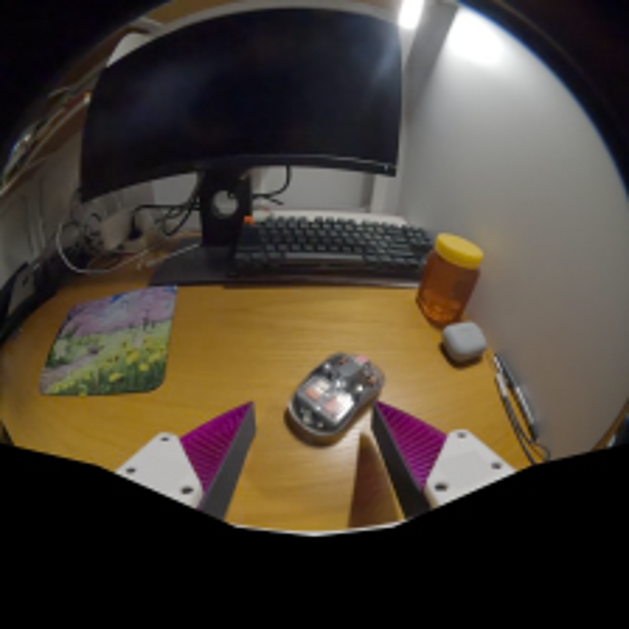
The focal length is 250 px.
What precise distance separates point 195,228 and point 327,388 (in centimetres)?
53.8

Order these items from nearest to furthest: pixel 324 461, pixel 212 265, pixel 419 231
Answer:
pixel 324 461, pixel 212 265, pixel 419 231

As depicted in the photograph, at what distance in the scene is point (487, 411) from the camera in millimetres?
214

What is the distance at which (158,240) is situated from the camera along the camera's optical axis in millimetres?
508

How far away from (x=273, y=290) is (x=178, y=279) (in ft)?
0.542

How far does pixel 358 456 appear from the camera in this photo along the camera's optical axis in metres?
0.183

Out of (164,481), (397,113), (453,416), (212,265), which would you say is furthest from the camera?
(212,265)

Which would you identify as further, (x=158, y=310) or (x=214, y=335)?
(x=158, y=310)

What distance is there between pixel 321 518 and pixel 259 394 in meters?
0.132

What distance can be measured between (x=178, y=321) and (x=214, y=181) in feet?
0.858

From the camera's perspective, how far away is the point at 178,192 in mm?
489

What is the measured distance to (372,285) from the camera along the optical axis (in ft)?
1.281

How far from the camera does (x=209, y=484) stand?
6.9 cm

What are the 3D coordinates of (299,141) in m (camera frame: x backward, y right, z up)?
(-0.272, -0.021, 0.232)

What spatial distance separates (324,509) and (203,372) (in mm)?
182

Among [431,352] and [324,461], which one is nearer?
[324,461]

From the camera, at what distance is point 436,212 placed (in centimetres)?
40.8

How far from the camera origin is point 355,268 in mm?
370

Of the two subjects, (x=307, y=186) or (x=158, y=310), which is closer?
(x=158, y=310)

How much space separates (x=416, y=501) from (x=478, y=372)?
0.861 ft

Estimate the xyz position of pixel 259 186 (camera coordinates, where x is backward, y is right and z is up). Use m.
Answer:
(-0.510, -0.129, 0.296)

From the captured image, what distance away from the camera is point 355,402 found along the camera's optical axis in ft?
0.648

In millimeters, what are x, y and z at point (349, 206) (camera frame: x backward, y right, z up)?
(-594, 90, 279)
